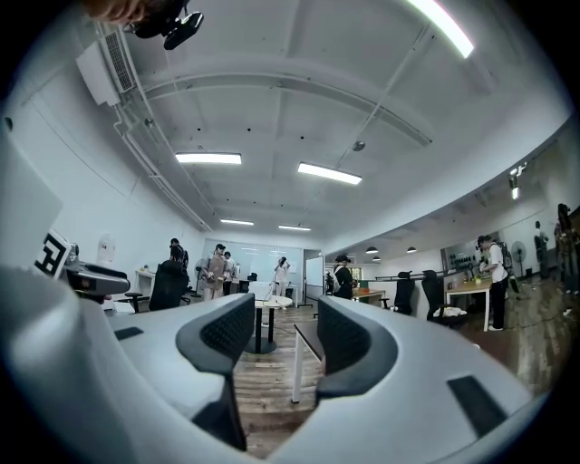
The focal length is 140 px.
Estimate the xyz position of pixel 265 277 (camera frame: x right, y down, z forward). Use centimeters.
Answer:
(-92.1, 201.7, 526.7)

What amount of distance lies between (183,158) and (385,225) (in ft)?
14.670

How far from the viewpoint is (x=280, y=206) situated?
205.13 inches

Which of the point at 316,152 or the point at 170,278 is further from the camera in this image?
the point at 316,152

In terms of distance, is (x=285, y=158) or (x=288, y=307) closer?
(x=285, y=158)

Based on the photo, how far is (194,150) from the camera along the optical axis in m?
2.669

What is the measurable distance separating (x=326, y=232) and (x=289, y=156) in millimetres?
4182

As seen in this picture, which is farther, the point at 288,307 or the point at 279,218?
the point at 279,218

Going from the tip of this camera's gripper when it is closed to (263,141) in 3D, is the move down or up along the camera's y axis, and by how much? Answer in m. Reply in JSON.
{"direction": "up", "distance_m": 1.850}

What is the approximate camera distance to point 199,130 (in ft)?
7.150

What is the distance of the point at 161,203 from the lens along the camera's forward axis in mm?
2936

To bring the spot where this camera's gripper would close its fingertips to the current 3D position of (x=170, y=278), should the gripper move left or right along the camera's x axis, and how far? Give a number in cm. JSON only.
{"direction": "left", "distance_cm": 140.9}

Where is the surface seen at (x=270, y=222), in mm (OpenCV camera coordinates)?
(-779, -236, 6043)

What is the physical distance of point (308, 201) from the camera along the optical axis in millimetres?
4766

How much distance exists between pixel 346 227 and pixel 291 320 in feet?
11.440

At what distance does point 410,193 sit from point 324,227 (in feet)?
13.933

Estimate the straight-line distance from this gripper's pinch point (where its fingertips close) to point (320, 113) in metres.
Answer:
2.734

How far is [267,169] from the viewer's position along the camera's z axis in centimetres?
334.9

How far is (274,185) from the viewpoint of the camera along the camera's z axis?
399.0 centimetres

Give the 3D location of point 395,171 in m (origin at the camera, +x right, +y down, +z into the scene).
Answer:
(2.548, -1.327, 2.605)

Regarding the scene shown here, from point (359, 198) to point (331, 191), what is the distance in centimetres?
94.1

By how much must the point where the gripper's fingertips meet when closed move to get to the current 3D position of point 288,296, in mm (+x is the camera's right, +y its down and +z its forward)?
(32, 2504, 4620)

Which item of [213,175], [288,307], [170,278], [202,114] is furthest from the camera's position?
[288,307]

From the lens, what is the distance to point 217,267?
263.4 cm

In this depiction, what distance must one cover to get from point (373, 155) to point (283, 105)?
2.156 metres

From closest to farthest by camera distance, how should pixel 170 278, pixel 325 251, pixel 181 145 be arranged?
pixel 170 278, pixel 181 145, pixel 325 251

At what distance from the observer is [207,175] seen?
356.8cm
